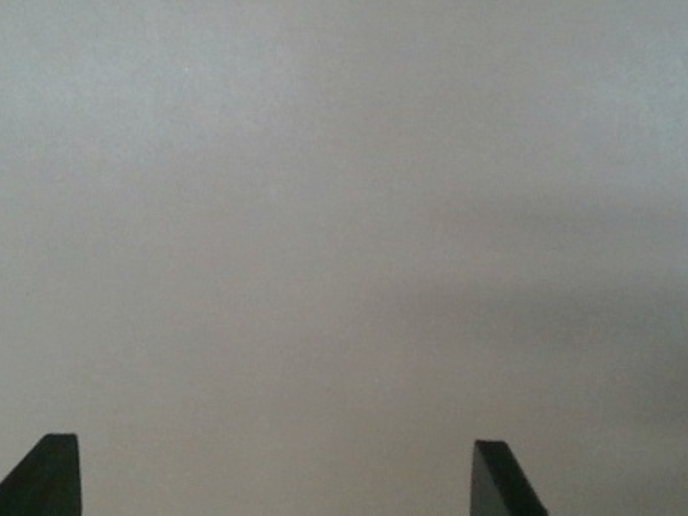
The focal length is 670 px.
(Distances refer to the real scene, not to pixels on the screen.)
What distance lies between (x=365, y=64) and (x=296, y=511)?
0.441 metres

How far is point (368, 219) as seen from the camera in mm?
625

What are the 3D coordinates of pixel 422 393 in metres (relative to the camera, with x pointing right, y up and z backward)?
(0.075, -0.129, -0.653)

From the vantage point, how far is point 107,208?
625mm

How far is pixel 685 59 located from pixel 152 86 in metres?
0.485

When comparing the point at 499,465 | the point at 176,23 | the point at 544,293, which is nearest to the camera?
the point at 499,465

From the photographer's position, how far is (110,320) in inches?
25.34

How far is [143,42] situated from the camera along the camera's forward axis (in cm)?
59.8

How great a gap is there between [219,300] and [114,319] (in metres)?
0.106

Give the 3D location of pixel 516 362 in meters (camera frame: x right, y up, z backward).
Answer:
(0.164, -0.098, -0.647)

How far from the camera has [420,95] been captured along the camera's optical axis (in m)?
0.605

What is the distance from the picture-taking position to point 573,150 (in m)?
0.613

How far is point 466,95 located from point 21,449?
55.9 cm

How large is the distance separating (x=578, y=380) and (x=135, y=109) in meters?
0.492

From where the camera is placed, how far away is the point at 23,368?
2.143 feet

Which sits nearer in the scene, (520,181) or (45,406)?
(520,181)

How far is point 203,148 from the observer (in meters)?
0.615

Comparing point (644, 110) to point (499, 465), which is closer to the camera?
point (499, 465)

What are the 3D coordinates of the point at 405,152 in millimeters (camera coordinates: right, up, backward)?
(56, 98, -614)

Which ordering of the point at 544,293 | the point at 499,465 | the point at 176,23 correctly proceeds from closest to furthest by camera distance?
the point at 499,465 < the point at 176,23 < the point at 544,293

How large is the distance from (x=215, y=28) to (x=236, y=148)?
11.1cm

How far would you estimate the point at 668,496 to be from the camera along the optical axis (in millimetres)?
667

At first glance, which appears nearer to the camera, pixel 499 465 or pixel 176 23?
pixel 499 465
